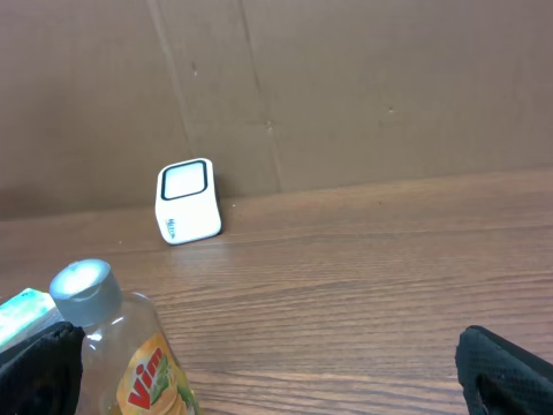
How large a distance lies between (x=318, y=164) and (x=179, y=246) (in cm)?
25.9

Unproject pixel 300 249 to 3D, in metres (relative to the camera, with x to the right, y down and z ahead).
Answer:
(0.031, 0.054, 0.479)

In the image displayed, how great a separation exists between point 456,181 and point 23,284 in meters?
0.660

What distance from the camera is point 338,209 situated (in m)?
0.556

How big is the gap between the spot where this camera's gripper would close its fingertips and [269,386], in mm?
236

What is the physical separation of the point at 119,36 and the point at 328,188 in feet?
1.379

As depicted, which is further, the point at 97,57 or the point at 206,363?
the point at 97,57

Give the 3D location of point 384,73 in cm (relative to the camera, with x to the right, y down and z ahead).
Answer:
(15.6, -19.3, 53.5)

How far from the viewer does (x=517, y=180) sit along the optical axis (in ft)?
1.725

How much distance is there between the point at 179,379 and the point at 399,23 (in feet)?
1.640

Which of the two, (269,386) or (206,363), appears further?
(206,363)

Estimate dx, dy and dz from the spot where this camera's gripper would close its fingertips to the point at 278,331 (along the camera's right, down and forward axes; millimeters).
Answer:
(1, 84, 262)

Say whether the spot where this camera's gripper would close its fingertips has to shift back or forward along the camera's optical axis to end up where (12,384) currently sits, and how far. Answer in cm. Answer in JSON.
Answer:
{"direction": "back", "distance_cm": 2.4}

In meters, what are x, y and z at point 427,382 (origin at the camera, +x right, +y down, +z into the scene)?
(0.114, 0.131, 0.278)

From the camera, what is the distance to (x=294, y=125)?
1.973ft

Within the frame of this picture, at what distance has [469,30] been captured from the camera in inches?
19.18

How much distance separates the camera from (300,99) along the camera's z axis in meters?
0.580

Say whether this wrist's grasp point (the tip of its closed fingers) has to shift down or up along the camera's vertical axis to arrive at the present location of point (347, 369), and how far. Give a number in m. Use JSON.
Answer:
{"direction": "down", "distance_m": 0.097}

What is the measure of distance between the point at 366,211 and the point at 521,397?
469 millimetres

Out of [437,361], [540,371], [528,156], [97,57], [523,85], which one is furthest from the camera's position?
[97,57]

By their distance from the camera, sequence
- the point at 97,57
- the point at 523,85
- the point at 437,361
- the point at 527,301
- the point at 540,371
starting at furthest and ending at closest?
the point at 97,57 → the point at 523,85 → the point at 527,301 → the point at 437,361 → the point at 540,371

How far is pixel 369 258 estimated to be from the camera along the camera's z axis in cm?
43.1

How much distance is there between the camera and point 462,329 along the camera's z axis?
314 mm

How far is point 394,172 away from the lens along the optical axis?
0.601 m

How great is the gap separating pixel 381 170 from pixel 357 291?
0.912ft

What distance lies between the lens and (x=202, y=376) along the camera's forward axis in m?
0.327
